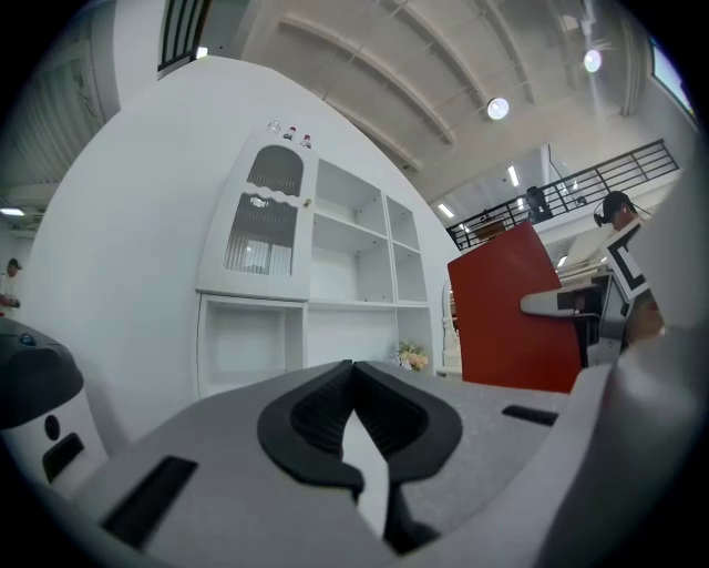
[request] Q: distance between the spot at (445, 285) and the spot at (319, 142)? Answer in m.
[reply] 1.762 m
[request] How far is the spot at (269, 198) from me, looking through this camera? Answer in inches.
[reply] 18.2 in
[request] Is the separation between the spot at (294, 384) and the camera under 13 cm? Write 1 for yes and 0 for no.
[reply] 1
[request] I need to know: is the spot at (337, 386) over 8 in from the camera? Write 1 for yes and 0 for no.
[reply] 0
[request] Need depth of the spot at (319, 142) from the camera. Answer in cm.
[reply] 103.3 cm
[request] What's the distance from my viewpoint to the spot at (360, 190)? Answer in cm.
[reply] 85.6 cm
